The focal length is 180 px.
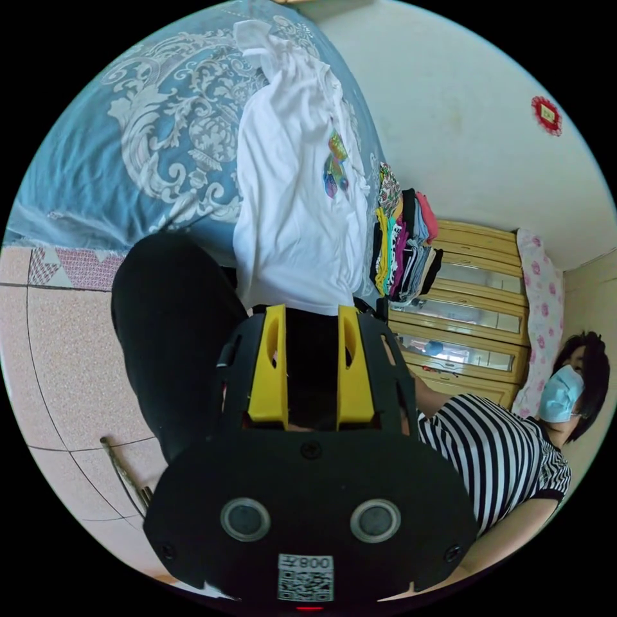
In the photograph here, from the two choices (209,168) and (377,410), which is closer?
(377,410)

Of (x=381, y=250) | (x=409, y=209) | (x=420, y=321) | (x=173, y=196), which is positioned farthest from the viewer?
(x=420, y=321)

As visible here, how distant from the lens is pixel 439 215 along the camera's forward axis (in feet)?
4.93

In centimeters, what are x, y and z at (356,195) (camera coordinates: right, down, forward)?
(16.4, -43.6, 56.4)

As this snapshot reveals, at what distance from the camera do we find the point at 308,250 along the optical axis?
37.2cm

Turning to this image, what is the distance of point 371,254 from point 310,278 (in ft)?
1.94

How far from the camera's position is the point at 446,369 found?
163.7cm

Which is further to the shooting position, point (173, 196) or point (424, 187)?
point (424, 187)

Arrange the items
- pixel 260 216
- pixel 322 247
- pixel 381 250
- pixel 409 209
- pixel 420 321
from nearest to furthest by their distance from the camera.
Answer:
pixel 260 216 → pixel 322 247 → pixel 381 250 → pixel 409 209 → pixel 420 321

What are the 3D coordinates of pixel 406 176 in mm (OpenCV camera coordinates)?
(780, -1132, 1097)

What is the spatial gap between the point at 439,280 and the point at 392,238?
1218 millimetres

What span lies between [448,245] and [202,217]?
7.191 ft

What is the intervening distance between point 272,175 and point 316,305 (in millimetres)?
312

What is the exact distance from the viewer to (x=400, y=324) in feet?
6.00

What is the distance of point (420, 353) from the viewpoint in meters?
1.75

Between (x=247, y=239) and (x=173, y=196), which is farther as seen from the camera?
(x=247, y=239)

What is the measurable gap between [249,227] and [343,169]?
1.470ft

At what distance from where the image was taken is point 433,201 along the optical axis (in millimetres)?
1311

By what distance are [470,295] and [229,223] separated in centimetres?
217.5

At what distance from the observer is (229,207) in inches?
7.84

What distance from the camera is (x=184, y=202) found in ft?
0.50

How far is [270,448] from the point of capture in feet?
0.15

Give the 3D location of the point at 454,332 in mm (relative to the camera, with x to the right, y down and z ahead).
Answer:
(1545, 192, 1591)
